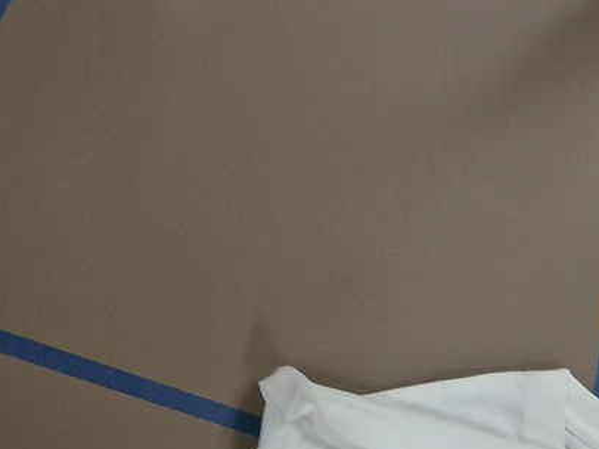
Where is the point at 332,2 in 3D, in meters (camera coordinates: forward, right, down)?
(0.409, 0.020, -0.132)

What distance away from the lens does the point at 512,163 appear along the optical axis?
0.425 meters

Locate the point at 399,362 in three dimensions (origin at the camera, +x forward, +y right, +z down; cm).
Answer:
(38.0, 5.5, 7.7)

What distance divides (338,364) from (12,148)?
200mm

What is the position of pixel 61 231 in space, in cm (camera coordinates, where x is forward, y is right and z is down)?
(34.1, -11.8, 0.3)

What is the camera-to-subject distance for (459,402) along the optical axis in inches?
15.06

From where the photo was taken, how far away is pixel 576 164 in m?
0.439

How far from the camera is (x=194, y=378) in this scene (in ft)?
1.137

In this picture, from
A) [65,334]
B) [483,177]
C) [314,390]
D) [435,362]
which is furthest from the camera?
[483,177]

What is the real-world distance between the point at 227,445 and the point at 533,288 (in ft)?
0.665

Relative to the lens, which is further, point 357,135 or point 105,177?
point 357,135

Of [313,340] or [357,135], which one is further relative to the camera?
[357,135]

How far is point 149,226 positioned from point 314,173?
3.79 inches

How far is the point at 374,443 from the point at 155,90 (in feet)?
0.726

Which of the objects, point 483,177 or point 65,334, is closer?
point 65,334

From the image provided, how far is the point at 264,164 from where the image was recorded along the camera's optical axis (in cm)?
37.8

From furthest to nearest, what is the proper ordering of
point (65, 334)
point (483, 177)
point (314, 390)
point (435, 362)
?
1. point (483, 177)
2. point (435, 362)
3. point (314, 390)
4. point (65, 334)

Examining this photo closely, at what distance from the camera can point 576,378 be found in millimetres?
410

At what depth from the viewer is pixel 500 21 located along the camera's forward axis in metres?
0.442

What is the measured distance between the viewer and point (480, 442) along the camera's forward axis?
1.253 ft

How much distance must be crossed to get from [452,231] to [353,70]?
0.111 metres

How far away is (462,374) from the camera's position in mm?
390

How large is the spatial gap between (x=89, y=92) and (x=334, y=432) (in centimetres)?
21.8
